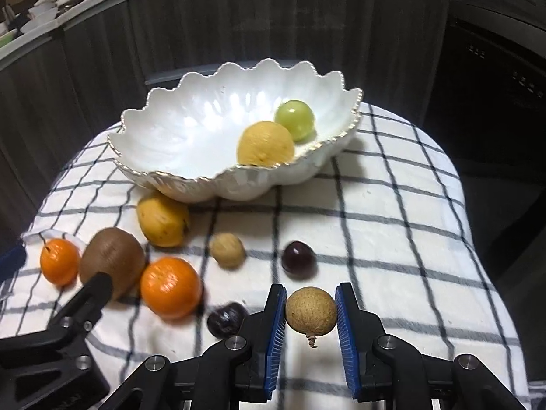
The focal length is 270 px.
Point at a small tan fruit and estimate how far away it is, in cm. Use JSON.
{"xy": [311, 311], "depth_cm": 10.2}
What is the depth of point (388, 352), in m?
0.068
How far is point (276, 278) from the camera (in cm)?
20.7
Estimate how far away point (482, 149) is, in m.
0.520
